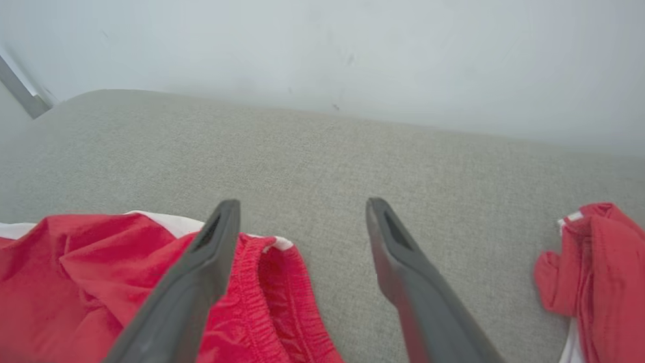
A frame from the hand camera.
Distance of the red cloth at pixel column 94, row 279 from the lens? (Unit: millimetres) Number only.
199
Distance of the surface at column 36, row 116 from the lens? (Unit: millimetres) Number only.
937
Distance of the surface at column 66, row 79 from the lens? (Unit: millimetres) Number only.
843
Distance of the surface at column 368, row 159 from the lens? (Unit: millimetres) Number only.
320
Distance of the surface at column 566, row 139 from the lens? (Unit: millimetres) Number only.
459
Distance of the surface at column 297, row 133 from the lens? (Unit: millimetres) Number only.
370
Depth estimate for the surface at column 485, row 192, please. (Unit: millimetres) Number only.
277
